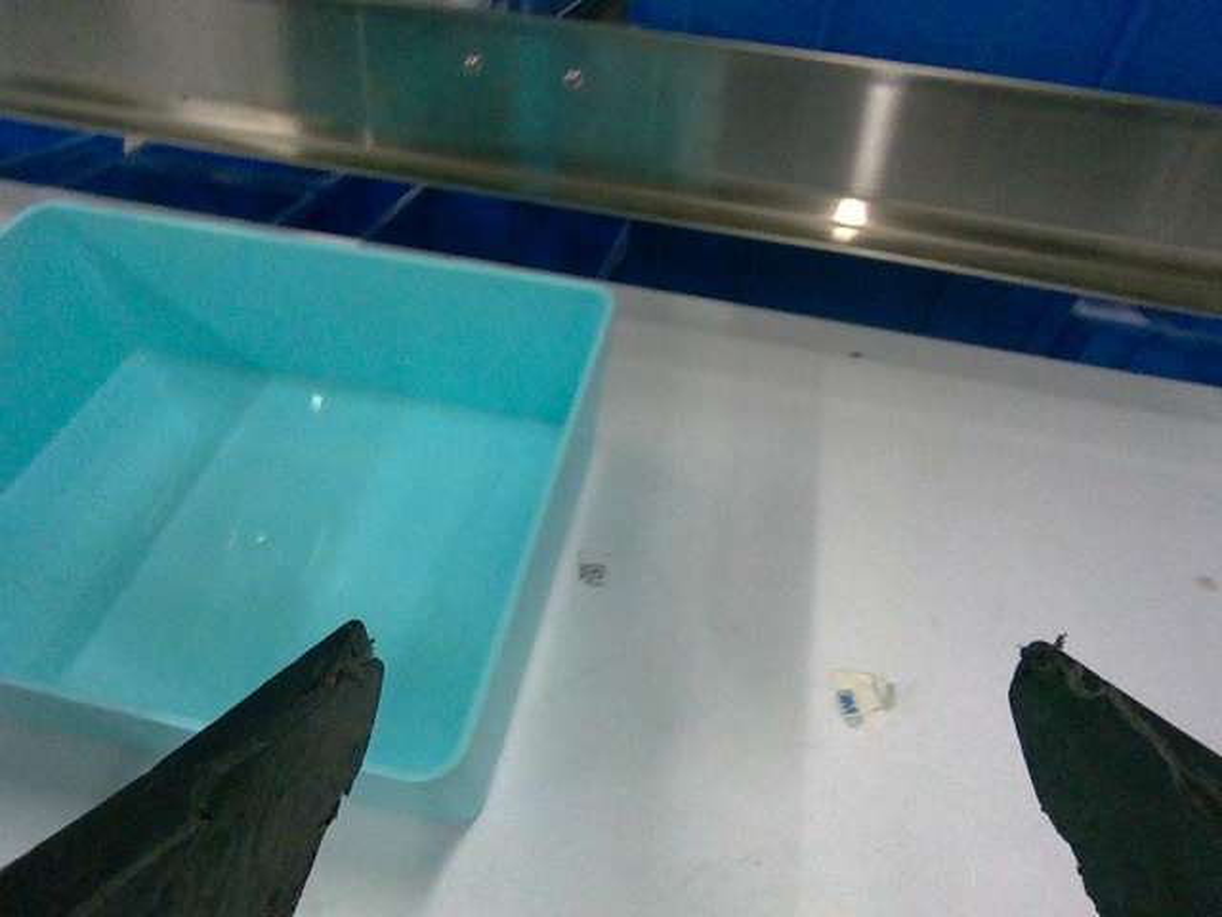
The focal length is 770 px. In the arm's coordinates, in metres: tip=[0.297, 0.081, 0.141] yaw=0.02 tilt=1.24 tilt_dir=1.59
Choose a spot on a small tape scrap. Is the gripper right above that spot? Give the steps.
Small tape scrap: at (862, 694)
Spot straight below the gripper: below the picture
Gap right in the picture ≈ 0.101 m
Gap up in the picture ≈ 0.106 m
Picture right, in the arm's axes = (cos(yaw), sin(yaw)) = (cos(0.02), sin(0.02)) = (1.000, 0.020)
Picture up, in the arm's axes = (-sin(yaw), cos(yaw)) = (-0.020, 1.000)
Move = gap right × picture right + gap up × picture up = 0.101 × (1.000, 0.020) + 0.106 × (-0.020, 1.000) = (0.099, 0.108) m
Goal = tip + move = (0.297, 0.081) + (0.099, 0.108) = (0.396, 0.189) m
Distance to move = √(0.099² + 0.108²) = 0.147 m
Lined up (within 0.02 m)? 0.147 ≥ 0.02, so no
